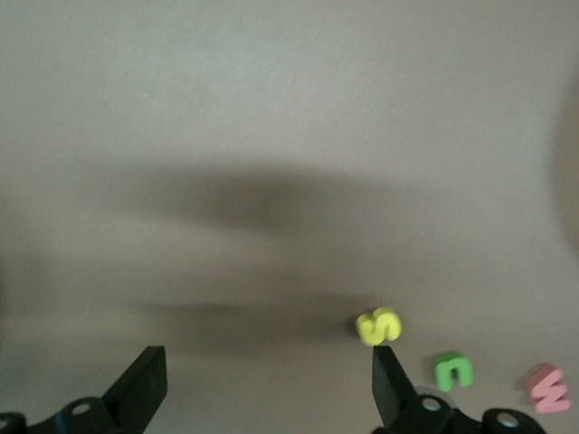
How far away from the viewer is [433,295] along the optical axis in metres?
0.222

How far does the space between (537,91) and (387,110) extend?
88mm

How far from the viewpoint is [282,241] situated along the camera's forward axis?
0.204 metres

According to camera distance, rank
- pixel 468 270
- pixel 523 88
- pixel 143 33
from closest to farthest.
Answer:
pixel 143 33 < pixel 523 88 < pixel 468 270

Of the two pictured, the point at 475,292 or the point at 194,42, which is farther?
the point at 475,292

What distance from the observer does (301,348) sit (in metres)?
0.222

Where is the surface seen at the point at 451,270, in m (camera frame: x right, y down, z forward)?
(0.100, 0.031, 0.219)

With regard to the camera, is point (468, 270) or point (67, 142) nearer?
point (67, 142)

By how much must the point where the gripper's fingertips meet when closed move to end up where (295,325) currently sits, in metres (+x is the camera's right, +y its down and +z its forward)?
(0.012, 0.002, 0.053)

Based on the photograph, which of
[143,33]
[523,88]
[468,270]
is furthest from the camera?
[468,270]

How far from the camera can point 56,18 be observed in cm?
16.7

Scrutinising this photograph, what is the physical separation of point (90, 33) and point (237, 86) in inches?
2.93

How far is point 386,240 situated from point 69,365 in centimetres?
20.6

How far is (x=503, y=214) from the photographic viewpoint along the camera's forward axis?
0.213 meters

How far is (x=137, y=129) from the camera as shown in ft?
0.599

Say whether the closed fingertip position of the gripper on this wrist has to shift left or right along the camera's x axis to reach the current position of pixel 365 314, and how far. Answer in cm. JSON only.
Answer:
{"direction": "right", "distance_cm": 5.6}

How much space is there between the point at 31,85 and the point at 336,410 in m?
0.260

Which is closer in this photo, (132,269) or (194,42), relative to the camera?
(194,42)

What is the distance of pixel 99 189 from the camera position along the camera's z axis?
18.8 centimetres

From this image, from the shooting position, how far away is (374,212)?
8.06 inches

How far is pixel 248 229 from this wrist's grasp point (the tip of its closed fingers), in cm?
7.0

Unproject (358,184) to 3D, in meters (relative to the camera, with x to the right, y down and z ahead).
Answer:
(0.038, -0.021, 0.200)

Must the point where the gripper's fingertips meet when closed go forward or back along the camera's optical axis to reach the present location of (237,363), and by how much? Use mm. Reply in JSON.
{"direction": "forward", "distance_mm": 56}

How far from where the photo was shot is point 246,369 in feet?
0.728

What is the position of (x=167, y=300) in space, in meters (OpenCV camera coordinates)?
(-0.074, 0.047, 0.206)

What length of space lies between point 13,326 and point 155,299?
83 millimetres

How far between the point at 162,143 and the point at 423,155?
0.145 metres
